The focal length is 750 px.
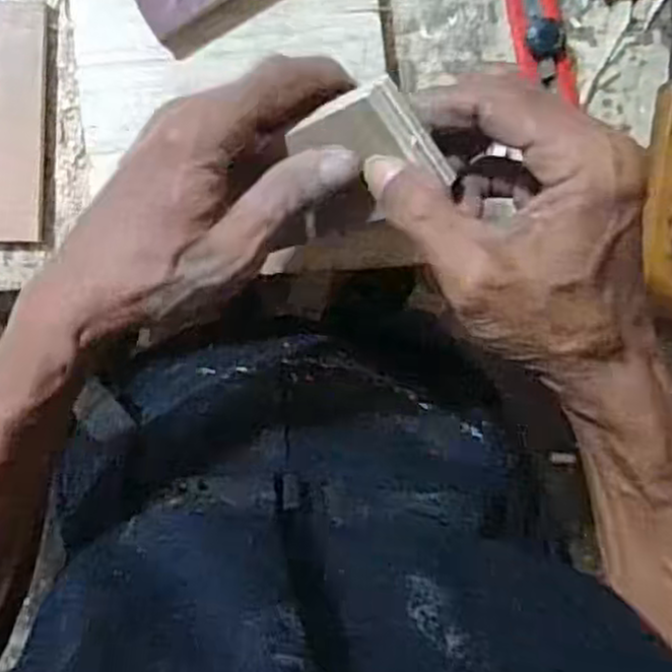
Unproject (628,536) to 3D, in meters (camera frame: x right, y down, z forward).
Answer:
(0.106, 0.070, 0.309)

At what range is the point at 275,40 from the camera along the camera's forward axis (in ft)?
1.305

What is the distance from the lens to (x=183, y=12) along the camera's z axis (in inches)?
14.55

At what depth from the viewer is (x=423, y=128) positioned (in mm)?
278

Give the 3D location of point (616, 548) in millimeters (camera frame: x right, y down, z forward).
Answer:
(103, 76, 316)

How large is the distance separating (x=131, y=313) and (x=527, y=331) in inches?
5.44

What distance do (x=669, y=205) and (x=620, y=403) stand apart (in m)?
0.198

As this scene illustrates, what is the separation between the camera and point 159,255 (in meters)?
0.263

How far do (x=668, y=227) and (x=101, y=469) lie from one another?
33.3 cm

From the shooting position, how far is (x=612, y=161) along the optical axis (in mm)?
247

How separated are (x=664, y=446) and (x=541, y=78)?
0.237 m

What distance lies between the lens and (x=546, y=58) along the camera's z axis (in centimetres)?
42.5

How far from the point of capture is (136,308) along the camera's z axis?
0.270 m

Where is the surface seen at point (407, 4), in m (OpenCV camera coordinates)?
(0.042, -0.194, 0.419)

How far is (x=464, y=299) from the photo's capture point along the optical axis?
0.260 meters

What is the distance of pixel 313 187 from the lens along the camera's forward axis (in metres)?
0.277
